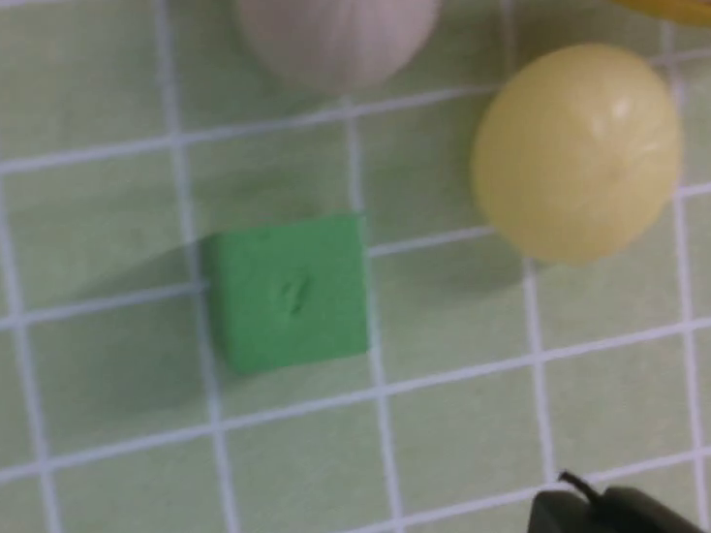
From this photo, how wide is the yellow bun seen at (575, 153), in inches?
Somewhere near 2.2 in.
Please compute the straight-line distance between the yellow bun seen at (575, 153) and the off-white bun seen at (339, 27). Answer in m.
It comes to 0.067 m.
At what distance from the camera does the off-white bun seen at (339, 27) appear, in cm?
Estimated at 21.2 cm.
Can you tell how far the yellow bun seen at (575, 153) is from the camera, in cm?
Roughly 21.9 cm.
